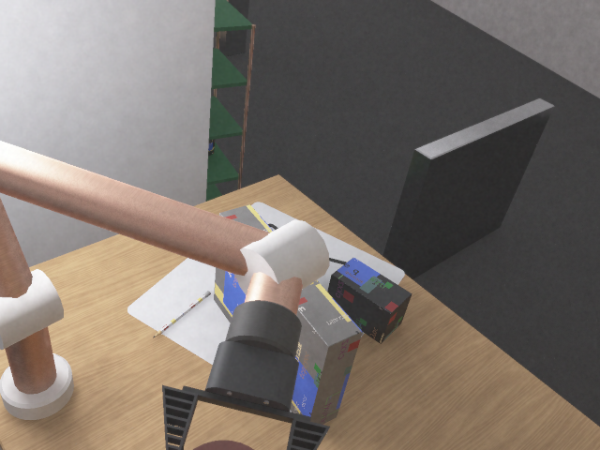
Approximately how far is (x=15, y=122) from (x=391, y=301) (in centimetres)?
81.1

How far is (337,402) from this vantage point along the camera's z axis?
0.84 meters

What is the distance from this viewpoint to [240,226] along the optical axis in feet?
2.09

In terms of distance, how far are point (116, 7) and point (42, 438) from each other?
2.691ft

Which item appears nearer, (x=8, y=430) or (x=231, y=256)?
(x=231, y=256)

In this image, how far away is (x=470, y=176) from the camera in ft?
7.71

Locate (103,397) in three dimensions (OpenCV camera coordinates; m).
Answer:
(-0.281, 0.248, 0.848)

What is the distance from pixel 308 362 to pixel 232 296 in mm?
211

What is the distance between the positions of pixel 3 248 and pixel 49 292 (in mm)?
76

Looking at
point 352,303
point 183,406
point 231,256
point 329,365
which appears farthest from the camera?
point 352,303

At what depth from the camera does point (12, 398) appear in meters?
0.79

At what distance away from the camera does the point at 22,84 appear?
114.1cm

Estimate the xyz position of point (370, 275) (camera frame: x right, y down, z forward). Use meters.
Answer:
(0.120, 0.085, 1.015)

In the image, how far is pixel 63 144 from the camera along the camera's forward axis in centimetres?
127.2

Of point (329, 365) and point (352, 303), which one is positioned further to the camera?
point (352, 303)

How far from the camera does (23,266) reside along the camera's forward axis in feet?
2.33

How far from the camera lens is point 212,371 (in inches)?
21.53
